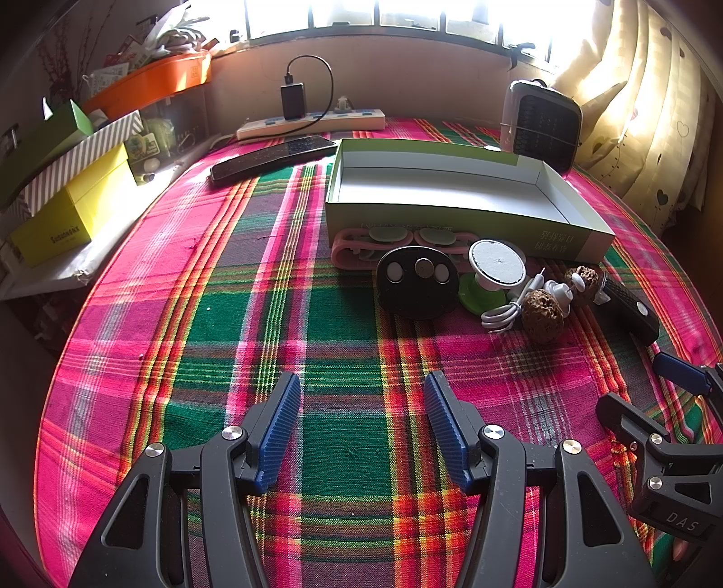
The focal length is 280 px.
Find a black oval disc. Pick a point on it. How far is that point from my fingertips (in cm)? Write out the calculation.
Where the fingertips would meet: at (361, 380), depth ≈ 13.1 cm
Black oval disc: at (418, 285), depth ≈ 14.1 cm
Forward = object depth − fingertip depth = 14.1 − 13.1 = 1.0 cm
Right of the fingertips ≈ 3.0 cm
Down from the fingertips ≈ -4.6 cm
Straight-line distance = √(forward² + right² + down²) = √(1.0² + 3.0² + (-4.6)²) = 5.6 cm
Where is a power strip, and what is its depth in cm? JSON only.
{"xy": [312, 124], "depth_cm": 37.9}
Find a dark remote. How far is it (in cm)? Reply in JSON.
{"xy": [271, 157], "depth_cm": 28.9}
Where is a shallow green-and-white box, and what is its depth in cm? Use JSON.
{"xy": [451, 191], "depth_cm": 24.3}
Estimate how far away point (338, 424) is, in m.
0.11
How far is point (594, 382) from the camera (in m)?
0.12
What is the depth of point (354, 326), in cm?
14.8
